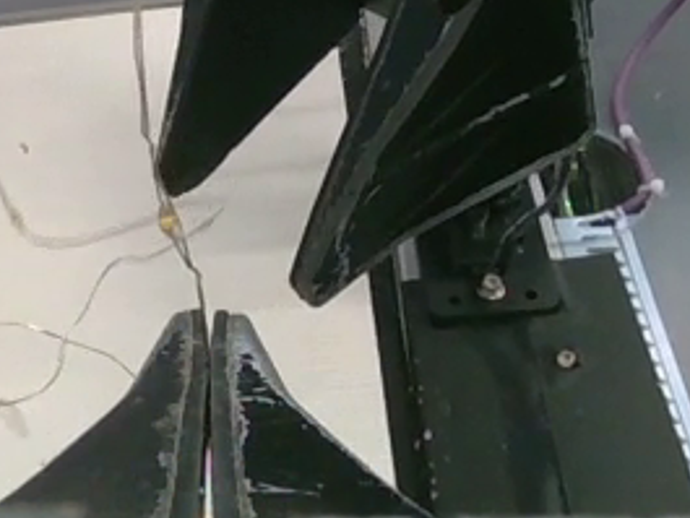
<question>So how far away from us is pixel column 167, row 175 in this picture? Measure in millimeters.</question>
<answer>Around 264mm.</answer>
<question>Pick the nearer of pixel column 87, row 264 and pixel column 373, row 102.</question>
<answer>Should be pixel column 373, row 102.</answer>
<question>Ranking pixel column 131, row 206 and pixel column 529, row 391 by distance from the camera, which comes out farther?</question>
<answer>Pixel column 131, row 206, it's more distant.</answer>
<question>How far from the camera would you say pixel column 115, row 488 is? Measure in millimeters.</question>
<answer>Close to 84mm.</answer>
<question>How far does pixel column 186, row 272 lie from the point of view of this shot? Measure in millimeters.</question>
<answer>Approximately 595mm.</answer>
<question>Can you estimate how far pixel column 167, row 175 is from pixel column 115, row 488? Measure in millimeters.</question>
<answer>The distance is about 186mm.</answer>
<question>How far would I have to move to get from pixel column 373, row 102 to pixel column 186, row 272 in a straight line? Measure in millimeters.</question>
<answer>They're about 389mm apart.</answer>
